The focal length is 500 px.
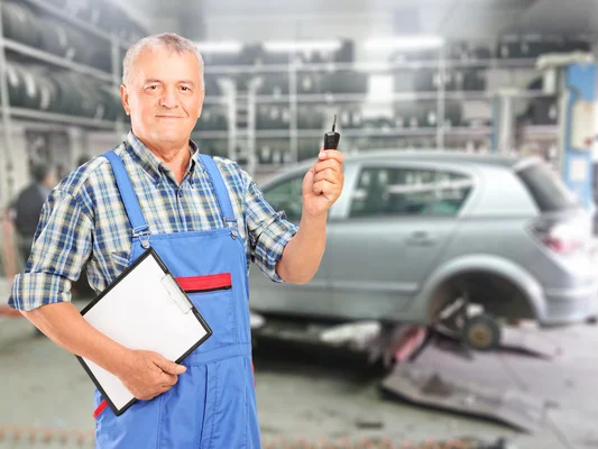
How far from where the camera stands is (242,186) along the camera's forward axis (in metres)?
0.92

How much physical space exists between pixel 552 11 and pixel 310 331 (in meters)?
6.48

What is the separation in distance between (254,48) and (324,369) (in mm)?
5317

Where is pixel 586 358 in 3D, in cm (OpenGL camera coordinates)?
(183, -86, -316)

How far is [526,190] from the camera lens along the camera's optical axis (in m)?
2.73

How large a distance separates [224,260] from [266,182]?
7.19 feet

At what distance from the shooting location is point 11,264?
4215mm

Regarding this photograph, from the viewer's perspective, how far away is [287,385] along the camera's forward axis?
2858 millimetres

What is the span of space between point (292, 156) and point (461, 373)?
428 centimetres

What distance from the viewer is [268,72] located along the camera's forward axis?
23.4 ft

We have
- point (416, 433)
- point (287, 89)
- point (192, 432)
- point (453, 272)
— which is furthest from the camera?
point (287, 89)

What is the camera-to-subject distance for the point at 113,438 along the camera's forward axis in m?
0.83

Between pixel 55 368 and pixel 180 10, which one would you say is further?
pixel 180 10

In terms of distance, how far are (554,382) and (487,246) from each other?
89cm

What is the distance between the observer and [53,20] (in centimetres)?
452

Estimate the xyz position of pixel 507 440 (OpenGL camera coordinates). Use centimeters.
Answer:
(90, -93, -214)

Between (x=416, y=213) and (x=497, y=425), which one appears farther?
(x=416, y=213)

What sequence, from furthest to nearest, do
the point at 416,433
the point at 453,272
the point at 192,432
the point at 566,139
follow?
the point at 566,139
the point at 453,272
the point at 416,433
the point at 192,432

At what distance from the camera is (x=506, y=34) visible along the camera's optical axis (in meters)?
8.34

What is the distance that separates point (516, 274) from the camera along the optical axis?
274cm

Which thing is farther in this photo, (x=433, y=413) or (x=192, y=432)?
(x=433, y=413)

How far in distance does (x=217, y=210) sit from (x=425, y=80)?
7042 millimetres

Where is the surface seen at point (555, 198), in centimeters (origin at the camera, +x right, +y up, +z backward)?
(145, 15, -279)
